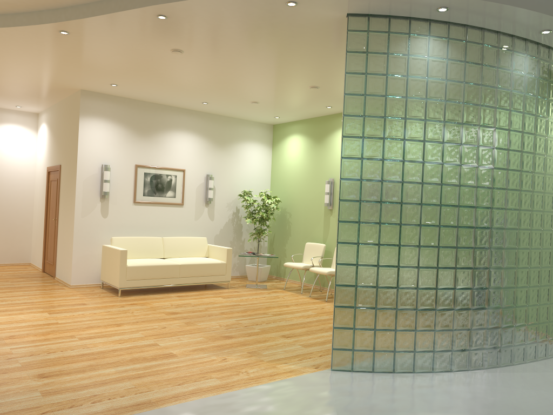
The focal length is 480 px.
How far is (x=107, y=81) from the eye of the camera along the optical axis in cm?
748

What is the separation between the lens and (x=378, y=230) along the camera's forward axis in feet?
14.7

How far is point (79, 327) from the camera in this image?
5.58 m

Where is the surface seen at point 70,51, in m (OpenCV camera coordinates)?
(-2.59, -1.97, 6.02)

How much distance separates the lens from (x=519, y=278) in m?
4.94

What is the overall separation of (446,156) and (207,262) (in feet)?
16.5

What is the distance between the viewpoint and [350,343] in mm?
4491

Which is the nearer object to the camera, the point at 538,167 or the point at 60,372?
the point at 60,372

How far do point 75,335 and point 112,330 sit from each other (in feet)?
1.39

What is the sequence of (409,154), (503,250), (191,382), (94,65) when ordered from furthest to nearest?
1. (94,65)
2. (503,250)
3. (409,154)
4. (191,382)

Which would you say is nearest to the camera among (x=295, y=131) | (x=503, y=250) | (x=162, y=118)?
(x=503, y=250)

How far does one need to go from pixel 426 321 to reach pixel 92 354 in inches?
127

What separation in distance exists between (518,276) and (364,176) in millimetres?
1985

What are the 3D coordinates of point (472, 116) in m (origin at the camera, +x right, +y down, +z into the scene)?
(1.91, -0.89, 4.66)

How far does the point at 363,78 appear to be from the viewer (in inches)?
177

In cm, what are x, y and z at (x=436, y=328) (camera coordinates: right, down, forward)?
(152, 116, 457)

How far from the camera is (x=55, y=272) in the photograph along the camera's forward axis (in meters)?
8.86

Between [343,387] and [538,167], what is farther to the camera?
[538,167]

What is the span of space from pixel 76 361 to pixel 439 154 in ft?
12.8

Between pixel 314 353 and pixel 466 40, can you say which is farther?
pixel 314 353

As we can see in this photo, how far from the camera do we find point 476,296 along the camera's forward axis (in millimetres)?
4707

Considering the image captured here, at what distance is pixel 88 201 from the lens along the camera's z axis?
820 cm

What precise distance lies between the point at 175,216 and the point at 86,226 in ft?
5.45
